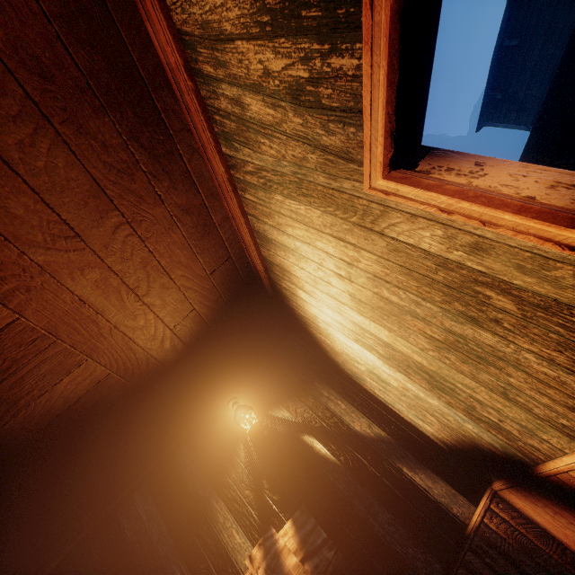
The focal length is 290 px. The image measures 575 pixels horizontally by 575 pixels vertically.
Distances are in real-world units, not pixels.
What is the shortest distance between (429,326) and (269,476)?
2.69m

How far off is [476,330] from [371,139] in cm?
122

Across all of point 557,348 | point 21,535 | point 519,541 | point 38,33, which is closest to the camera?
point 557,348

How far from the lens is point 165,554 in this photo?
3121 mm

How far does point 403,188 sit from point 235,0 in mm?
1194

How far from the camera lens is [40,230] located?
75.6 inches

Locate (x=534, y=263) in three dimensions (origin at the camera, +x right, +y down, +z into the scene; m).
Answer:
(1.02, -0.10, 1.18)

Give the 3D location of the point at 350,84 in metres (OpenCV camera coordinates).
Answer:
(0.27, -0.87, 1.23)

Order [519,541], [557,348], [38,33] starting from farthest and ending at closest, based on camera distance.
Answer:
[519,541]
[38,33]
[557,348]

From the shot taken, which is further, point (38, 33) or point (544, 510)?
point (544, 510)

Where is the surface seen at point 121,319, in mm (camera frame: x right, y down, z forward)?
(-1511, 291, 2621)

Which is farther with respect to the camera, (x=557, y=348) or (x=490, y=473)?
(x=490, y=473)

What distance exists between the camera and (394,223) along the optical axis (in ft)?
5.15

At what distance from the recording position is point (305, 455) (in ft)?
11.3

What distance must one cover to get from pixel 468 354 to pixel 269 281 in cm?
227

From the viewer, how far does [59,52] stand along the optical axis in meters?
1.62

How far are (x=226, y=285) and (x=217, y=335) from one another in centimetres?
72

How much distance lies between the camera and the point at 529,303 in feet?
4.31

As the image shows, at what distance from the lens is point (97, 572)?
314 centimetres

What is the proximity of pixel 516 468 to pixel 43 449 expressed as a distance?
416 cm

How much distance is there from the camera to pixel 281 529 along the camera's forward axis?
10.0ft

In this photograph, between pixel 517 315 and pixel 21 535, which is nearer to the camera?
pixel 517 315

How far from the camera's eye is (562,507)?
2184 mm
